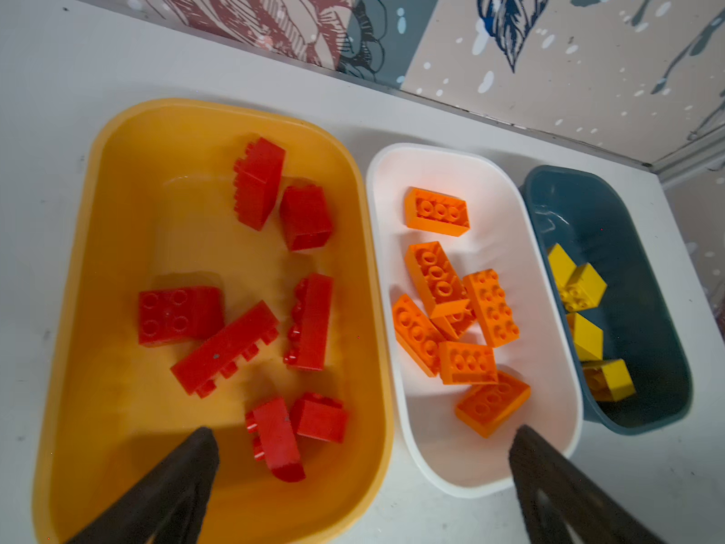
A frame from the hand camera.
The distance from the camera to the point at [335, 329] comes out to 248 millimetres.
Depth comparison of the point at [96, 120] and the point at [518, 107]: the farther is the point at [518, 107].
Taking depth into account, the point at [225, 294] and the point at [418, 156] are 192 millimetres apart.
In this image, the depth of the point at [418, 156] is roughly 268 millimetres.
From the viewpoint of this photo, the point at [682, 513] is 337 millimetres away.
